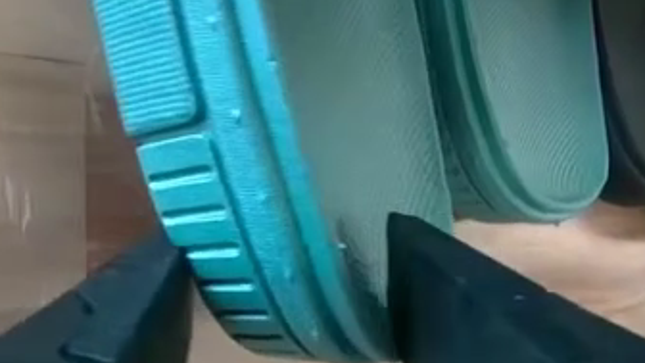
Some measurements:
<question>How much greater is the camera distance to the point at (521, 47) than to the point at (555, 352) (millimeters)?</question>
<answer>about 107 millimeters</answer>
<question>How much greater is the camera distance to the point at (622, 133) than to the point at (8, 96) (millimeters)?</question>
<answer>about 118 millimeters</answer>
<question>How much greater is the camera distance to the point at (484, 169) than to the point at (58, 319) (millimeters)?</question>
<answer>about 93 millimeters</answer>
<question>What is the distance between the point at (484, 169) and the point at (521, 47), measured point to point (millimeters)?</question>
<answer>about 39 millimeters</answer>
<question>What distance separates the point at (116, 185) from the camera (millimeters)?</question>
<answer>about 117 millimeters</answer>
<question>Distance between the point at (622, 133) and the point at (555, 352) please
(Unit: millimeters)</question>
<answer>about 177 millimeters</answer>
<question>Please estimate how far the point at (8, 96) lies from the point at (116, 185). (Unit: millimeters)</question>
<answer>about 26 millimeters</answer>
